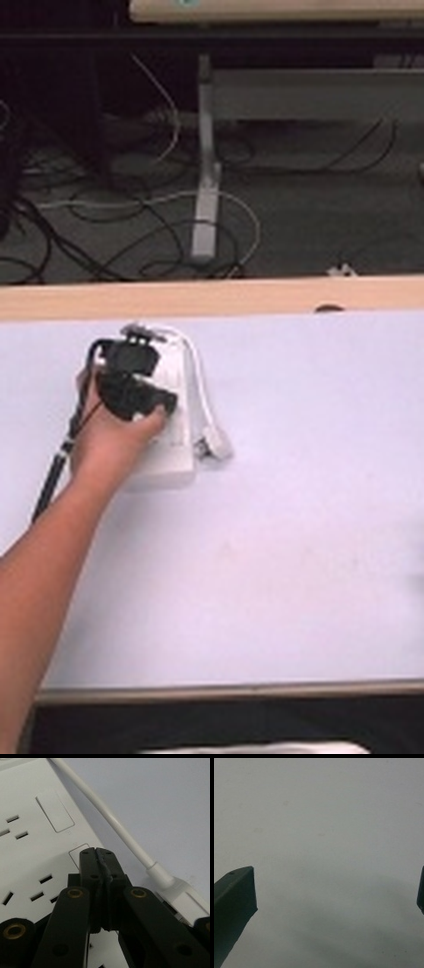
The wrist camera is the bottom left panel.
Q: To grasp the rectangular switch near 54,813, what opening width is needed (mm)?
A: 14 mm
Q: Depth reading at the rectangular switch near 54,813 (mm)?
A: 125 mm
